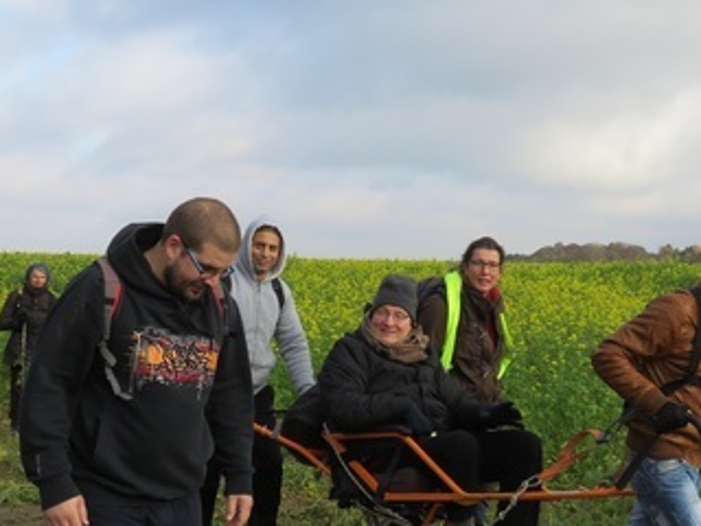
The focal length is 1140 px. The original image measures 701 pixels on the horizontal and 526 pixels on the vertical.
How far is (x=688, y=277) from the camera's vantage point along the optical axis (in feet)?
90.0

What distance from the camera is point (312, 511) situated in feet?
29.6

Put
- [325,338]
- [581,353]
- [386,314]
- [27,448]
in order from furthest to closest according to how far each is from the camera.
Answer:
1. [325,338]
2. [581,353]
3. [386,314]
4. [27,448]

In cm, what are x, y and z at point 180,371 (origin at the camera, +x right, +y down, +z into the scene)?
(-59, 38, 411)

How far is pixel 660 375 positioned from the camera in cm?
504

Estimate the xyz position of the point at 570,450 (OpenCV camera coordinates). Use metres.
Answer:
(1.05, 0.89, 5.36)

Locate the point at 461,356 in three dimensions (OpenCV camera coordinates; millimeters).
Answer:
(649, 547, 6660)

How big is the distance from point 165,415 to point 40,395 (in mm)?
423

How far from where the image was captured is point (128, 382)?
4.01 metres

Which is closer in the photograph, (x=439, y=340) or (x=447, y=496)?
(x=447, y=496)

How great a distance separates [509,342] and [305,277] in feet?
72.5

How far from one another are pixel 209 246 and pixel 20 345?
10.9 metres

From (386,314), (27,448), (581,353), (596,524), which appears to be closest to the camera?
(27,448)

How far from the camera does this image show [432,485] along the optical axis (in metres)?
5.63

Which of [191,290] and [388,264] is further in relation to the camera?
[388,264]

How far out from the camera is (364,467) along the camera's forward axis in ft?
19.3

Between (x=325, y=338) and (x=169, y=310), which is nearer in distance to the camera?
(x=169, y=310)

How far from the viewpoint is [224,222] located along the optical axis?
3934 mm

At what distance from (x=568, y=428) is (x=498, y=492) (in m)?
4.23

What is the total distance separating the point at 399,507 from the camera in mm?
5839

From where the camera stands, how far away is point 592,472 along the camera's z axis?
8460mm

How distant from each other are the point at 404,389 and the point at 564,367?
5862 mm

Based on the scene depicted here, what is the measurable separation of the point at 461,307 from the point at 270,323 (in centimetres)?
126
